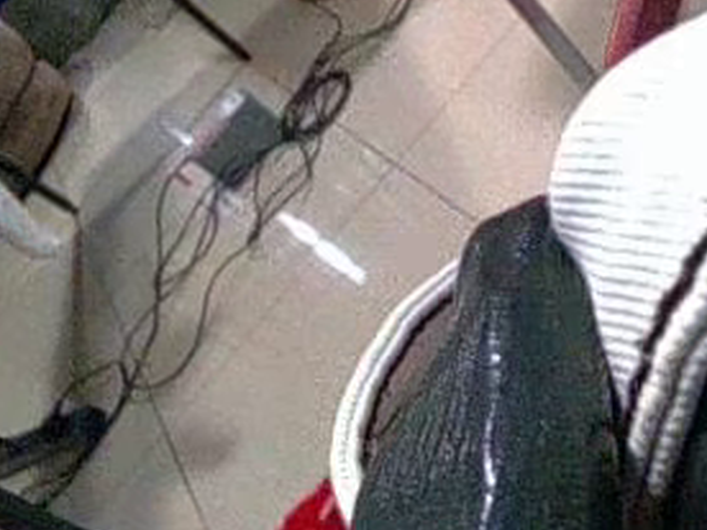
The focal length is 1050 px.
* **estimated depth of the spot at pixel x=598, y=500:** 5.8cm
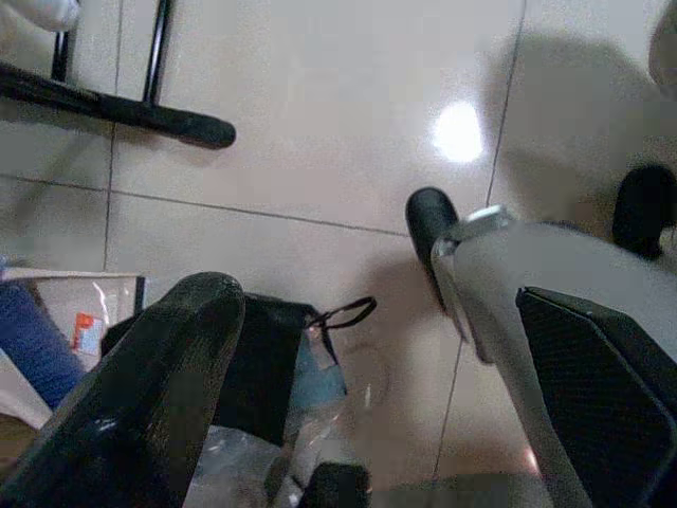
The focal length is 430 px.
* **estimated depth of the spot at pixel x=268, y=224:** 66.2cm
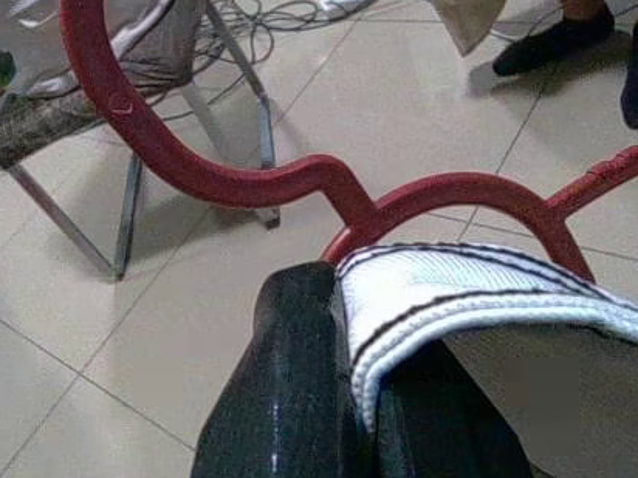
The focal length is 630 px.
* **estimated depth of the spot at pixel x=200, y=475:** 5.8cm
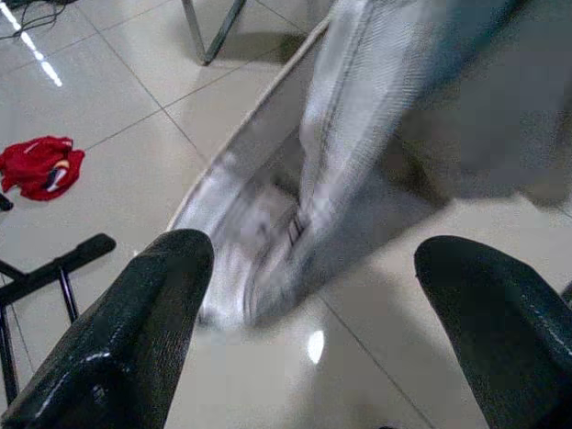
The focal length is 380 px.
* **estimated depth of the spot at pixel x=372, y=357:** 73.8cm
